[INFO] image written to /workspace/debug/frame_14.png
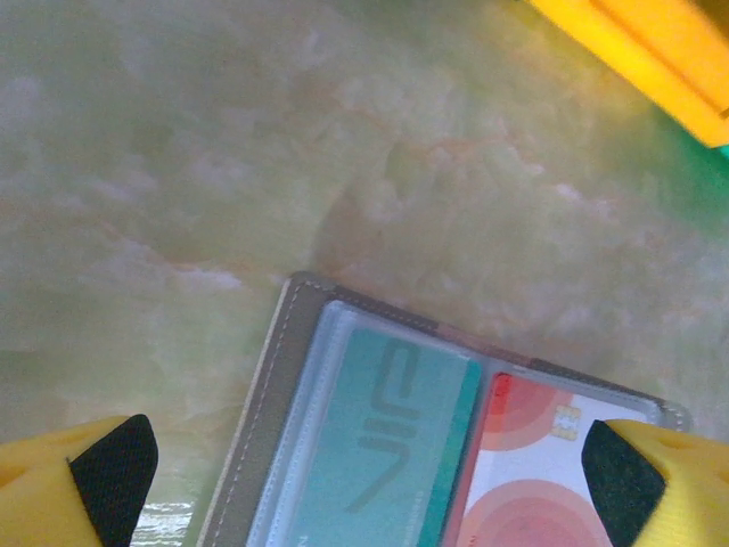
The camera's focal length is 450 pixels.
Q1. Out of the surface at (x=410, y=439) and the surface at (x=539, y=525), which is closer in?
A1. surface at (x=410, y=439)

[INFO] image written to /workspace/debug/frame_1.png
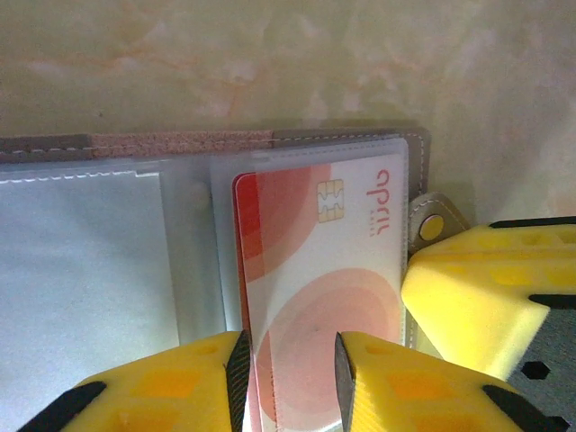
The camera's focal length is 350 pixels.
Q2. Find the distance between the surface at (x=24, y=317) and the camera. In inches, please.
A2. 2.9

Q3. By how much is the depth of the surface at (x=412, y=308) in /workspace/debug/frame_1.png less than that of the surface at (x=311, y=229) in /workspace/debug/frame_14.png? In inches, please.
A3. 1.0

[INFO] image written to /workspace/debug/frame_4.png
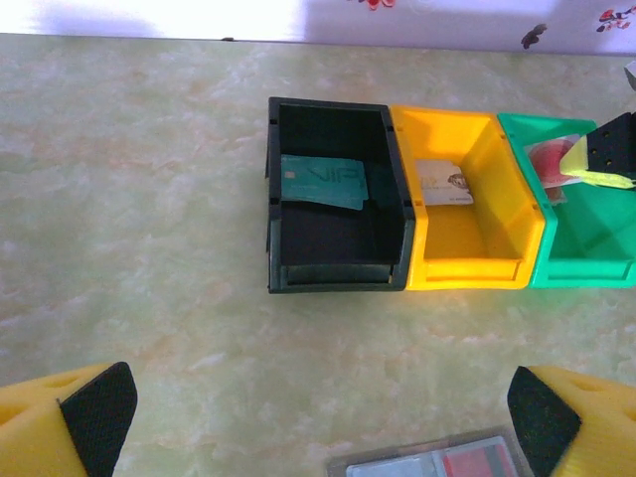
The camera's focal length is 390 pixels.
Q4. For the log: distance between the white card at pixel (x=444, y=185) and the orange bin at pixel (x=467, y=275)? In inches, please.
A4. 5.0

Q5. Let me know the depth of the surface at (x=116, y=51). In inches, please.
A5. 19.4

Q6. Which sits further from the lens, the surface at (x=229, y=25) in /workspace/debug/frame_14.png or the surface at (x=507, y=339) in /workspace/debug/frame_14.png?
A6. surface at (x=507, y=339) in /workspace/debug/frame_14.png

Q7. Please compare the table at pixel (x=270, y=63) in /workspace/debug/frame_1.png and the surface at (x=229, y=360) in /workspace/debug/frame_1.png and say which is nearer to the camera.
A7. surface at (x=229, y=360) in /workspace/debug/frame_1.png

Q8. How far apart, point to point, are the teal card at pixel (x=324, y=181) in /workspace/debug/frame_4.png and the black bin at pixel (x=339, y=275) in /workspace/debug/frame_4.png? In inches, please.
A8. 4.9

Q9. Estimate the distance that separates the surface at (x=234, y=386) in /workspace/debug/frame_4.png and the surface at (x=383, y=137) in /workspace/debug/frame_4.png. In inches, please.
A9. 10.2

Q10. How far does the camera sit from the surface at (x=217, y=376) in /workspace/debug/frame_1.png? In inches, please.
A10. 2.6

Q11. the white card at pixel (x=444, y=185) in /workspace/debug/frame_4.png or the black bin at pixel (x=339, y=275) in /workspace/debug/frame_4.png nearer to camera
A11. black bin

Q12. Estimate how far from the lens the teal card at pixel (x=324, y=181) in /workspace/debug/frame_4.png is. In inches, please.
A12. 16.3

